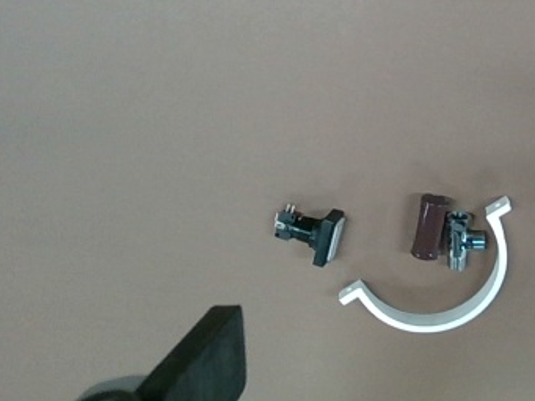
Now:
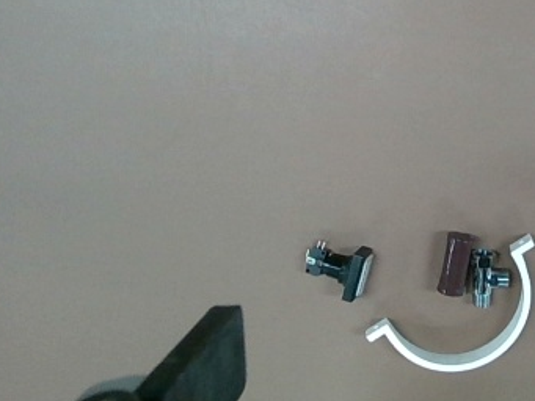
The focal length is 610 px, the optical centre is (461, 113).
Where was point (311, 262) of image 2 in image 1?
[280, 226]
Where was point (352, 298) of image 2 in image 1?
[323, 263]
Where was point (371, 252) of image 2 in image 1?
[342, 216]
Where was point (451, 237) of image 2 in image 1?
[424, 200]
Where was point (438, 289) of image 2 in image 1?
[412, 252]
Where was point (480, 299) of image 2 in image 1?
[455, 262]
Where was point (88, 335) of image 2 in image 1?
[54, 300]
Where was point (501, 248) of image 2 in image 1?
[476, 210]
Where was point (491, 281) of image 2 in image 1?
[467, 244]
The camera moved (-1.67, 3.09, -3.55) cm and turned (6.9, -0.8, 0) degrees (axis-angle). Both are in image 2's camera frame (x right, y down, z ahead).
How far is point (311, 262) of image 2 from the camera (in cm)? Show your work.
Match in image 1: (280, 226)
Lens distortion: small
With the camera's turn undone = (280, 226) rotated by (-6.9, 0.8, 0) degrees = (284, 303)
Parallax in y = 303 − 262 = 41 px
Pixels from centre = 303 − 113 = 190 px
Depth = (focal length × move down − pixels from centre × move ahead) ÷ parallax = (610 × 3.09 − 190 × (-3.55)) ÷ 41 = (1884.9 − (-674.5)) ÷ 41 = 2559.4 ÷ 41 = 62.4 cm
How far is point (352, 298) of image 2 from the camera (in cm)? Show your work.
Match in image 1: (323, 263)
Lens distortion: small
With the camera's turn undone = (323, 263) rotated by (-6.9, 0.8, 0) degrees = (327, 343)
Parallax in y = 343 − 298 = 45 px
Pixels from centre = 343 − 113 = 230 px
Depth = (focal length × move down − pixels from centre × move ahead) ÷ parallax = (610 × 3.09 − 230 × (-3.55)) ÷ 45 = (1884.9 − (-816.5)) ÷ 45 = 2701.4 ÷ 45 = 60.0 cm
